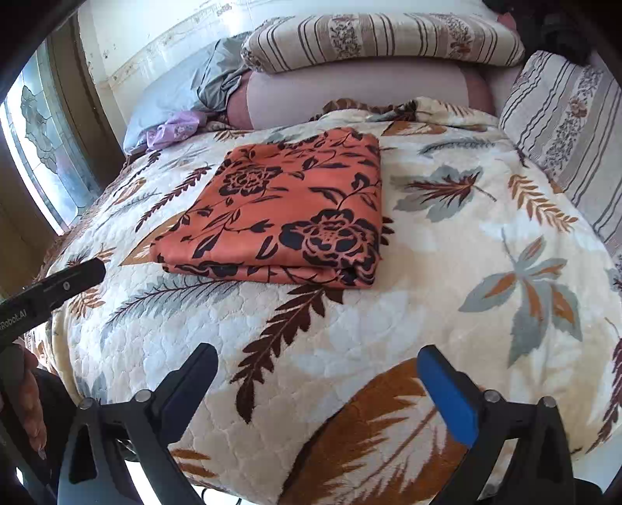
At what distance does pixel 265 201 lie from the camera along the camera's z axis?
0.735 feet

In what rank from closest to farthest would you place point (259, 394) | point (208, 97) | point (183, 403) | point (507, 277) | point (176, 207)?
point (183, 403)
point (259, 394)
point (507, 277)
point (176, 207)
point (208, 97)

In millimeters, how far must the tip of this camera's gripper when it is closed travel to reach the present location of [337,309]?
62

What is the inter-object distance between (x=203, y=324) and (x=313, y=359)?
4.17 inches

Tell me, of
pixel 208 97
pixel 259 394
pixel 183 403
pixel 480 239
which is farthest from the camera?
pixel 208 97

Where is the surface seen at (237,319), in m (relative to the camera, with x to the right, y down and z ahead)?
(-0.066, 0.040, 0.194)

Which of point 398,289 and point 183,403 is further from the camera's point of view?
point 398,289

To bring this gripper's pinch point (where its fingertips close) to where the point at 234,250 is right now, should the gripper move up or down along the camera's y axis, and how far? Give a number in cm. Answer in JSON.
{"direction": "up", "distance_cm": 5.6}

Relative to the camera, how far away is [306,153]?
31.3 centimetres

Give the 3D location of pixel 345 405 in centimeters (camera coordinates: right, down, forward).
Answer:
(2.0, 8.8, 14.1)

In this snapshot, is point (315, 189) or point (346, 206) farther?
point (315, 189)

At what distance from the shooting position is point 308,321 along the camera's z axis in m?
0.185

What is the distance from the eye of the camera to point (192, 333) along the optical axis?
190mm

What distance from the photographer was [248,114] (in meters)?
0.572

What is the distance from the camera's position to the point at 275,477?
11.6 cm

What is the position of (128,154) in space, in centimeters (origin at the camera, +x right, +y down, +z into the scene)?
(-72.2, -46.3, 62.2)

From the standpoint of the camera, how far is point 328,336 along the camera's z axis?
0.175m

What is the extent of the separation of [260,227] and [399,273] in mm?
128

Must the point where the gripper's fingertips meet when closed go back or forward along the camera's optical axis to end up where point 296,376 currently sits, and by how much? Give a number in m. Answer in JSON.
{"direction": "forward", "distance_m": 0.028}

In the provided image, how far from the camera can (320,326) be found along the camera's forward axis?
0.181 metres

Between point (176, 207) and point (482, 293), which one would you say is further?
point (176, 207)

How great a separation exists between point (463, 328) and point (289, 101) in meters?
0.665

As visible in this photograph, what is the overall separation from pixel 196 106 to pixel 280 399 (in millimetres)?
814

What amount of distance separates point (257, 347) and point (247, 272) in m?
0.069

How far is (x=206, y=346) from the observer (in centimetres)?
10.0

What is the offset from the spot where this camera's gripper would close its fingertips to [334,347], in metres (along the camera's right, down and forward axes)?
(0.013, 0.017, 0.039)

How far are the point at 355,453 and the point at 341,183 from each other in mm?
230
